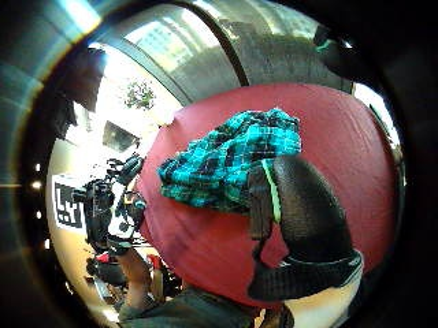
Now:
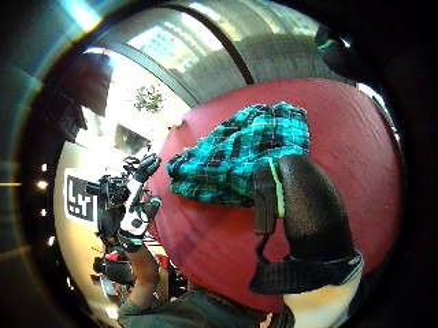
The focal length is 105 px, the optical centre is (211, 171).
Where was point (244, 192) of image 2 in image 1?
[237, 199]
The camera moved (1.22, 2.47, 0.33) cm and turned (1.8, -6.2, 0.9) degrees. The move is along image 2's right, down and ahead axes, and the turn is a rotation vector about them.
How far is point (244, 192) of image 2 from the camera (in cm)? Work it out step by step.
In image 1: (237, 199)
Lens distortion: small
Corrected for the turn = (237, 199) rotated by (-1.8, 6.2, -0.9) degrees = (250, 203)
Disparity in y = 203 - 192 = 11 px
Pixels from centre = 203 - 171 = 32 px
Depth = (focal length * move down - pixels from centre * move ahead) / disparity = (105 * 2.47 - 32 * 0.33) / 11 = (259.35 - 10.56) / 11 = 248.79 / 11 = 22.6 cm
